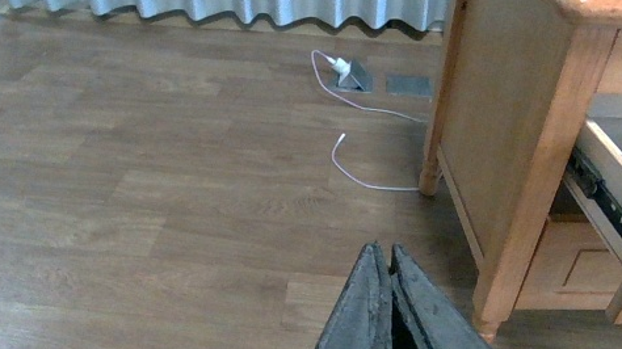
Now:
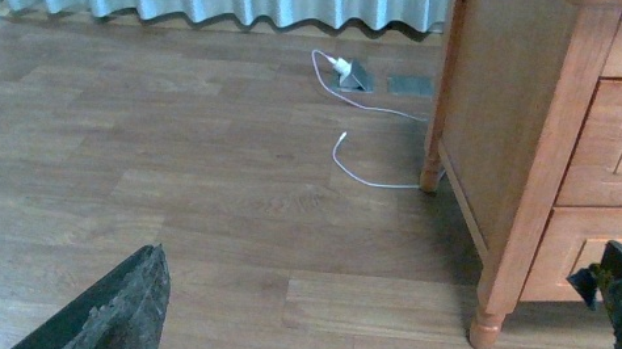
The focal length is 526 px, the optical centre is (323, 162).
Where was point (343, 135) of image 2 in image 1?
[341, 137]
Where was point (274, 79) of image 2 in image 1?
[274, 79]
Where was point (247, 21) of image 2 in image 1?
[247, 19]
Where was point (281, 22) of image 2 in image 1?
[280, 21]
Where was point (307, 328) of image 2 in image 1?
[306, 331]
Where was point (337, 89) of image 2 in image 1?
[336, 90]
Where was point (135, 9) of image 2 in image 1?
[135, 7]
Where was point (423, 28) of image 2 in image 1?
[422, 26]
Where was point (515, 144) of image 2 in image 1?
[511, 155]
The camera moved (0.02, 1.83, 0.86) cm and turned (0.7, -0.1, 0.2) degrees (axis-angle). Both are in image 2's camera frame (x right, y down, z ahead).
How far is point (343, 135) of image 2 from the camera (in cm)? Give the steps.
Match in image 1: (341, 137)
Lens distortion: small
Corrected for the turn = (341, 137) rotated by (-0.7, 0.1, -0.2) degrees = (342, 143)
Parallax in y = 143 - 135 = 8 px, too small to triangulate
Estimated depth ≈ 119.2 cm
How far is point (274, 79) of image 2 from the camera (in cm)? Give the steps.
Match in image 1: (274, 79)
Lens distortion: small
Corrected for the turn = (274, 79) rotated by (-0.7, 0.1, -0.2) degrees = (275, 86)
Parallax in y = 86 - 79 = 7 px, too small to triangulate
Estimated depth ≈ 141.9 cm
